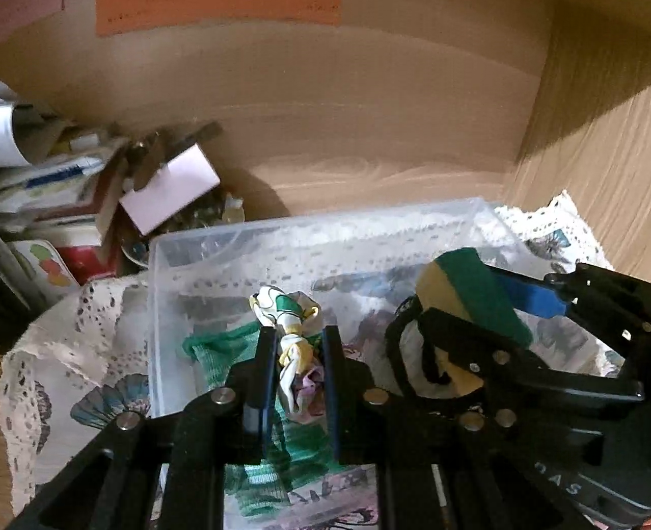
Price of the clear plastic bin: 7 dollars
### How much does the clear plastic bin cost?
The clear plastic bin costs 7 dollars.

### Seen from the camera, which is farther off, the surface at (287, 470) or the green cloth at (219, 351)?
the green cloth at (219, 351)

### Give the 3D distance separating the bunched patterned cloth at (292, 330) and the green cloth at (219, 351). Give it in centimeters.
6.8 cm

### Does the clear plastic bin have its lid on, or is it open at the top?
Open at the top

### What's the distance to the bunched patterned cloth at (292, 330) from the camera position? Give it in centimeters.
12.4 cm

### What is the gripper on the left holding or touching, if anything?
It has a bunched, multicoloured patterned cloth between its jaws.

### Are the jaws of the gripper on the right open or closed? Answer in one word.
Open

